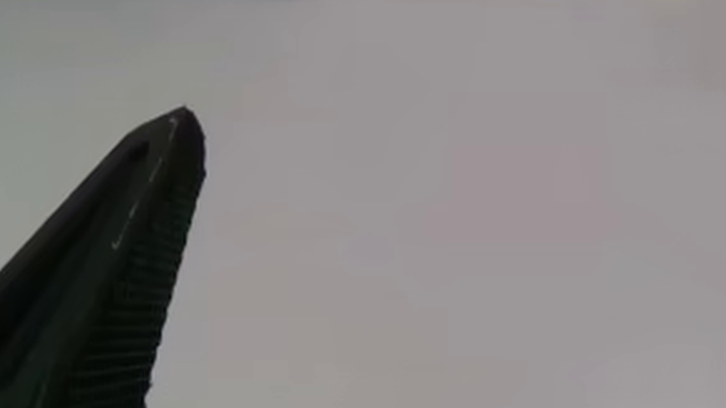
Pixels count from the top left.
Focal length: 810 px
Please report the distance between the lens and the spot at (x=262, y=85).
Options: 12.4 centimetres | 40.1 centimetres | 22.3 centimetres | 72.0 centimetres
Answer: 40.1 centimetres
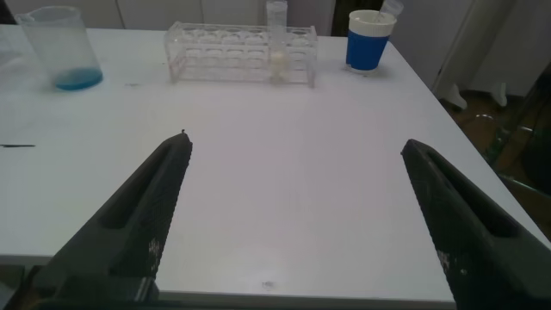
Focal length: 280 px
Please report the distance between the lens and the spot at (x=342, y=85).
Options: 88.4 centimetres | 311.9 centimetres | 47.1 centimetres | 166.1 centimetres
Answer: 47.1 centimetres
